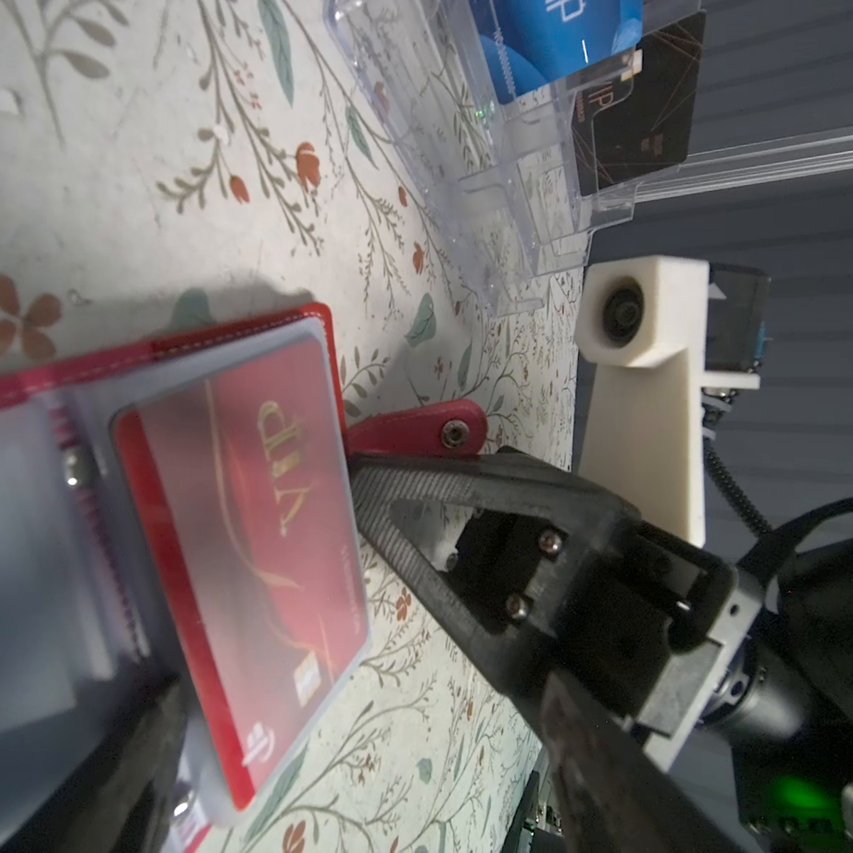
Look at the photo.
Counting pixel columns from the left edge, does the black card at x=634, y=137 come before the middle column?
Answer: no
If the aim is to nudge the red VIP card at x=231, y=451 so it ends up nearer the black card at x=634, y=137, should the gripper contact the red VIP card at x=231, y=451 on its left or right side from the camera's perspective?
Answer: left
